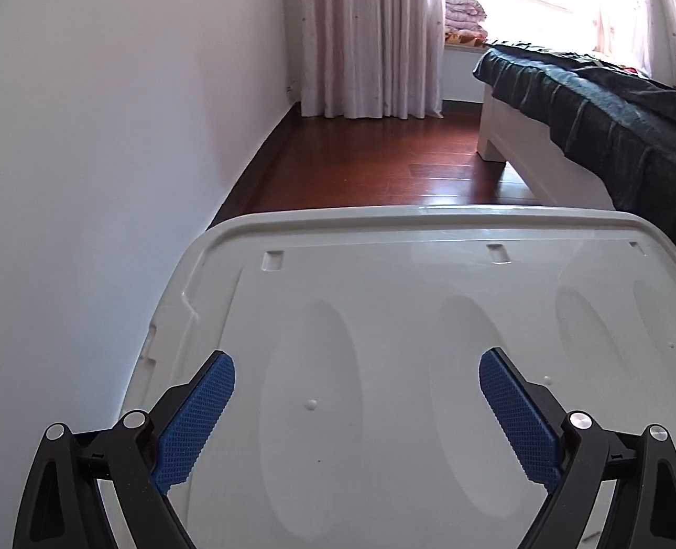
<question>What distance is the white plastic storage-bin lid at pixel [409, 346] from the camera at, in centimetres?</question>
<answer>Somewhere near 23.3 cm.</answer>
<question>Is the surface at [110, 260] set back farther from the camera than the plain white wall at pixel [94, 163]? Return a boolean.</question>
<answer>true</answer>
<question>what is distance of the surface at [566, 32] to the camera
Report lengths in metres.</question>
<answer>Its depth is about 1.372 m.</answer>
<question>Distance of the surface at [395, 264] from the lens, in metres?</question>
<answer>Estimated at 0.297 m.</answer>
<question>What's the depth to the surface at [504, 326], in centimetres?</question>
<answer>Depth: 23.5 cm.</answer>
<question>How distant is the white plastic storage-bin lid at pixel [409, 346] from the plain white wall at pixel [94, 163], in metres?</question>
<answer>Approximately 0.545 m.</answer>
